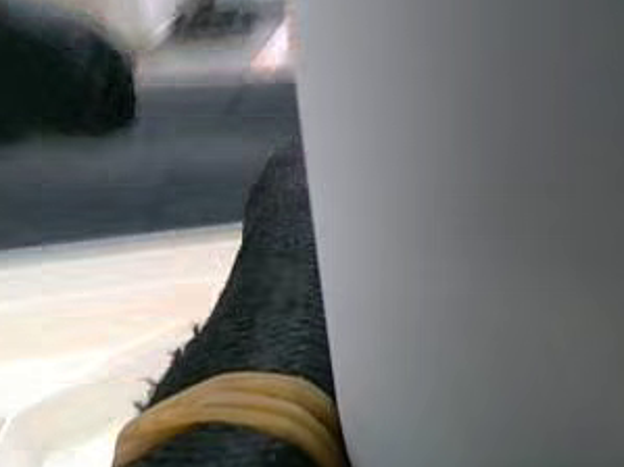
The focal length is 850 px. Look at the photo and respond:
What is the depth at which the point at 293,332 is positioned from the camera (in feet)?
0.22

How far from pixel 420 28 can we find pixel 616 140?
0.01 metres

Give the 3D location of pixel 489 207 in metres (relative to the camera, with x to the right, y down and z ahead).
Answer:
(0.011, -0.002, 0.053)

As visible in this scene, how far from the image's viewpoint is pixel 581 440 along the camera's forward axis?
0.06 m

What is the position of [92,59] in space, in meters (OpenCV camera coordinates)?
(-0.036, -0.029, 0.145)

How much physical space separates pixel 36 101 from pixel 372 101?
101 mm

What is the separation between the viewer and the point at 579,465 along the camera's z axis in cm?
6.0

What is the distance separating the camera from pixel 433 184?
0.05m

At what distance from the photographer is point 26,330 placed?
0.47m

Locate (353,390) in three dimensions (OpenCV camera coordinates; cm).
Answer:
(0.3, 1.1, 6.3)

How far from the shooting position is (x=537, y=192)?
5.1 centimetres

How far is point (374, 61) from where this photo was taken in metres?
0.05

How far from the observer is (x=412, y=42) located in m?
0.05

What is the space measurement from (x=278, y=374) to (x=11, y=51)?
0.10 metres

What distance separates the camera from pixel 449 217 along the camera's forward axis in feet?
0.18
